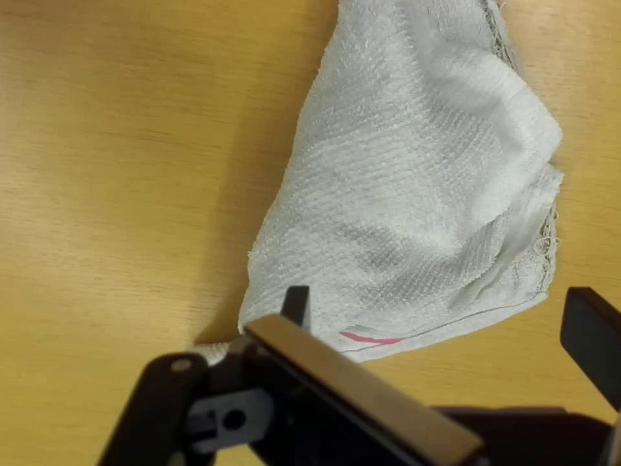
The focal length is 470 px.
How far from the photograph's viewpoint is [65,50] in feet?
1.174

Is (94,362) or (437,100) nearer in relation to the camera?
(437,100)

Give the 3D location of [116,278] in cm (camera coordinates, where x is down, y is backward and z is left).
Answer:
(4.1, -43.9, 17.2)

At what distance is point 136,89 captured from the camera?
1.199 ft

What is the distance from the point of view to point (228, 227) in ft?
1.340

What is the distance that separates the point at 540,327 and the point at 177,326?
34.0cm

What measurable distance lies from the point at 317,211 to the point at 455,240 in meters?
0.101

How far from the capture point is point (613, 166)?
35.9cm

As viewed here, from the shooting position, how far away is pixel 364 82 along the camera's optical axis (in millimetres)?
288

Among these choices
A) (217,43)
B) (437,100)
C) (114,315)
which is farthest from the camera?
(114,315)

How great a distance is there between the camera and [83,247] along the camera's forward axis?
42.7 cm

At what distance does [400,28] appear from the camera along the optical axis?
0.280 m

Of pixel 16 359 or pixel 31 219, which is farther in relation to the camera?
pixel 16 359

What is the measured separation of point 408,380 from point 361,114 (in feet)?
0.949

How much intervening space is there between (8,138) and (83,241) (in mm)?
96

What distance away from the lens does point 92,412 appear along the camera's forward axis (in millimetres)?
510

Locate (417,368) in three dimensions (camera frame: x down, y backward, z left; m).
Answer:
(0.134, -0.460, -0.106)
